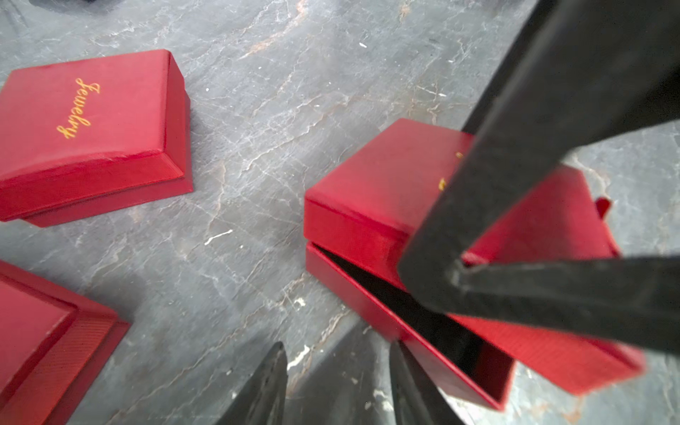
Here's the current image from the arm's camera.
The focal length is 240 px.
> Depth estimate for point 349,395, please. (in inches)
Somewhere near 4.1 inches.
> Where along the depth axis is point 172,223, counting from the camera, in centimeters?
13.6 centimeters or so.
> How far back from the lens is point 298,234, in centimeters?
It's 13.6 centimeters away.
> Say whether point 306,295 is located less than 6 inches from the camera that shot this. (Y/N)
Y
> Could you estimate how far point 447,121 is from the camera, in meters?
I'd estimate 0.183 meters.
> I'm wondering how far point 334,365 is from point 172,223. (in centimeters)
Around 11.4 centimeters.
